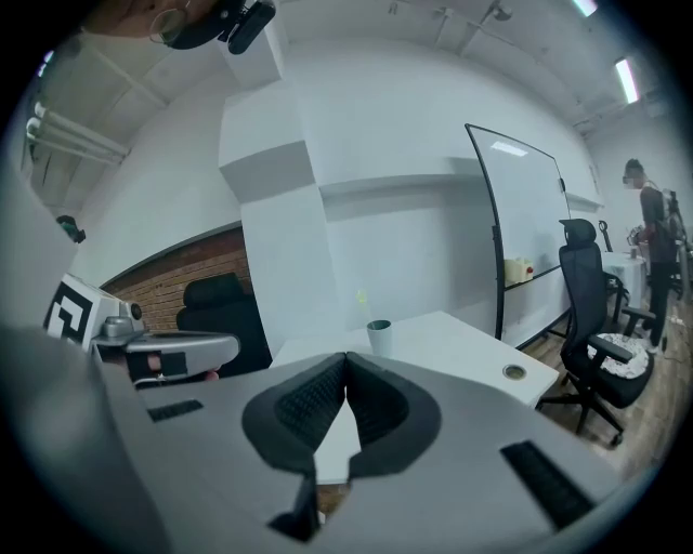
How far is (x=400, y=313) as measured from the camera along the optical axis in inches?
36.95

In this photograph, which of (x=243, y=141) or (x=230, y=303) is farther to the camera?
(x=230, y=303)

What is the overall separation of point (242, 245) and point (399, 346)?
1.005m

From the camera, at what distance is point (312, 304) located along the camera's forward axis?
0.745m

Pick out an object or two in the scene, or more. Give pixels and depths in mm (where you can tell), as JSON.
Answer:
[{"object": "cup", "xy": [380, 337], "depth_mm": 462}, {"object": "star stick", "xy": [362, 297]}]

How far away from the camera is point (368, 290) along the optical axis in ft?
3.030

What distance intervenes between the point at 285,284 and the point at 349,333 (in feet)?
1.234

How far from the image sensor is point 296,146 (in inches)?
21.66

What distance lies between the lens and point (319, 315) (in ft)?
2.460

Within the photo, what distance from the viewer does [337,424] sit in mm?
279

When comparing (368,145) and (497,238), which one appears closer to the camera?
(497,238)

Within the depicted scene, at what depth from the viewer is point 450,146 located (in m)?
0.714

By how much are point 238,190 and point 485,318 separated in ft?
5.615

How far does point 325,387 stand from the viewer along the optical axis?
0.258 ft

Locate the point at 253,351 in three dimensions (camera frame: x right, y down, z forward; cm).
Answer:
(-51.6, 42.8, 79.1)

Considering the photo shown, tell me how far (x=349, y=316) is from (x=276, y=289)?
43.5 cm

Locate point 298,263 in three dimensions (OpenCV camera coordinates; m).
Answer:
(-0.221, -0.050, 0.729)

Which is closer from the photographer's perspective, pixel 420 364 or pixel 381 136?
pixel 420 364
